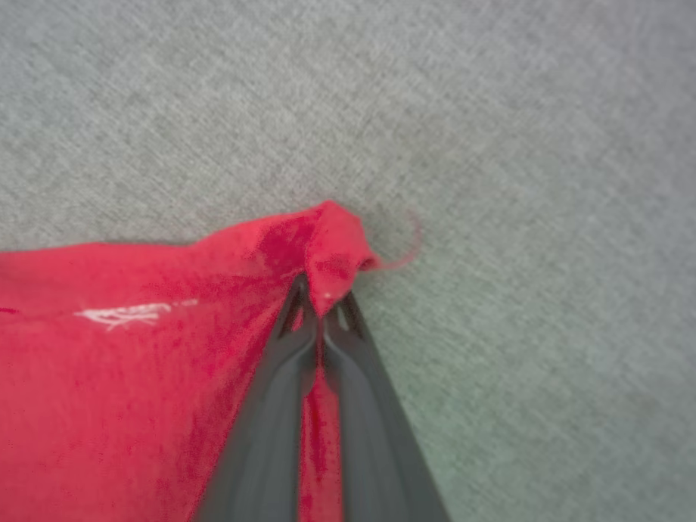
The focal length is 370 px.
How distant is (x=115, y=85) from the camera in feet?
0.279

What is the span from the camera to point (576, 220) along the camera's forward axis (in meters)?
0.103

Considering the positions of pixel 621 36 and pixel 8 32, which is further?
pixel 621 36

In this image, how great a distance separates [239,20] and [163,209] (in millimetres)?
51

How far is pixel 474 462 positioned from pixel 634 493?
0.052 m

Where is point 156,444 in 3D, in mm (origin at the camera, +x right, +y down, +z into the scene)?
(-48, 46, 87)

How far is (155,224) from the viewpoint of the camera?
0.088 metres

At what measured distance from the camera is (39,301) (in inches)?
3.23

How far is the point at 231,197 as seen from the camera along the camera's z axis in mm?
90

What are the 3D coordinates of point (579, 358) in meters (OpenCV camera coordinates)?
(0.063, 0.026, 0.105)

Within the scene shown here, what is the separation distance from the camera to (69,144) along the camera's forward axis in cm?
8.4

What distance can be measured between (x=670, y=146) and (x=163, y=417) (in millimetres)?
154

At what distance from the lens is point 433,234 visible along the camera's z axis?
97 millimetres

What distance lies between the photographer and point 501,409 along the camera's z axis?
0.338 feet

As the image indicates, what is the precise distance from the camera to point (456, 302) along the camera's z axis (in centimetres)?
9.9

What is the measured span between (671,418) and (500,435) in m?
0.053

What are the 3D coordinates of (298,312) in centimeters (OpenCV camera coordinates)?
(-1.2, 1.2, 8.5)

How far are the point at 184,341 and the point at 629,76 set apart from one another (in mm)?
138

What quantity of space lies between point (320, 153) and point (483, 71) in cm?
4.8
